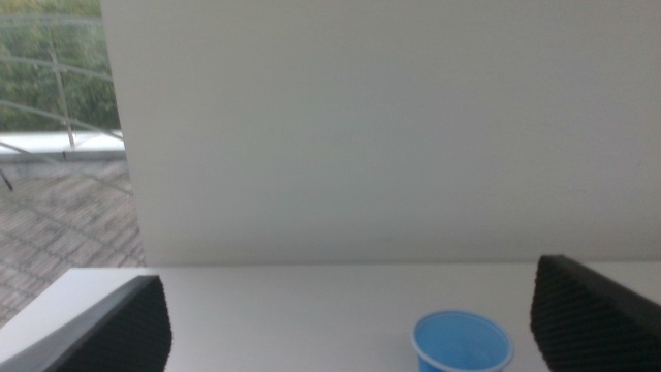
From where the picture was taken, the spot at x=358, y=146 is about 602 millimeters away.
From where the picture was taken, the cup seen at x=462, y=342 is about 383 millimeters away.
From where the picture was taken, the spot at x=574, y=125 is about 582 millimeters away.
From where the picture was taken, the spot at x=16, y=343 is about 467 millimeters away.
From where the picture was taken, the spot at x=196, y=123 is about 594 millimeters away.
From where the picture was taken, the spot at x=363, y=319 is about 496 millimeters away.
